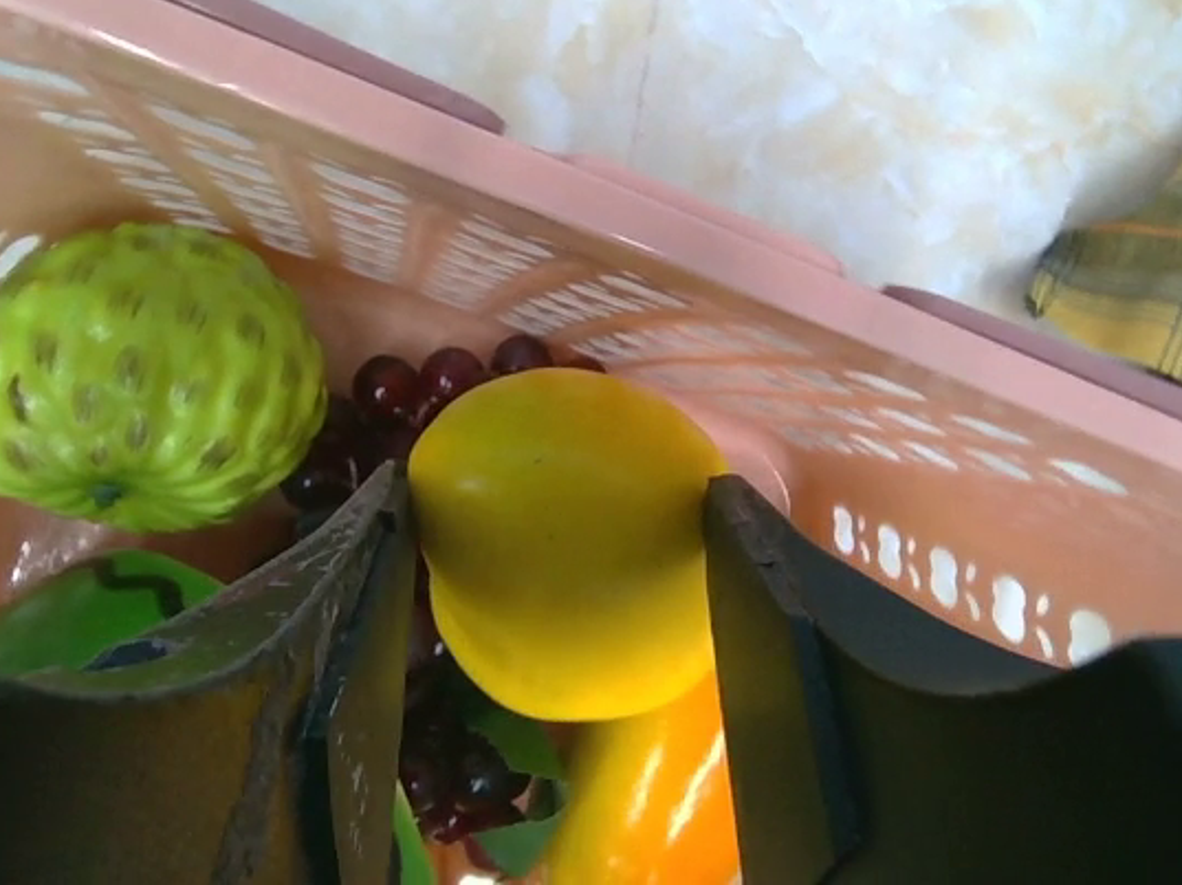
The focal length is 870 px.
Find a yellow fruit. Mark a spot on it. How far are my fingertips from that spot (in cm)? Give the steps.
Where the fingertips would meet: pixel (574, 481), depth ≈ 14.9 cm
Yellow fruit: pixel (560, 478), depth ≈ 13.2 cm
Ahead = object depth − fingertip depth = 13.2 − 14.9 = -1.7 cm
Right of the fingertips ≈ -0.2 cm
Down from the fingertips ≈ -0.3 cm
Straight-line distance = √(ahead² + right² + down²) = √((-1.7)² + (-0.2)² + (-0.3)²) = 1.7 cm
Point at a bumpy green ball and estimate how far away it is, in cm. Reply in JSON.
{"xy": [135, 384], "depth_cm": 17.5}
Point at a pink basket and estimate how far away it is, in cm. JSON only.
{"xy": [1073, 509], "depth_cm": 17.2}
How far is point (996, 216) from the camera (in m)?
0.307
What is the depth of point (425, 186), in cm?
11.2
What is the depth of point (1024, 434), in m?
0.142
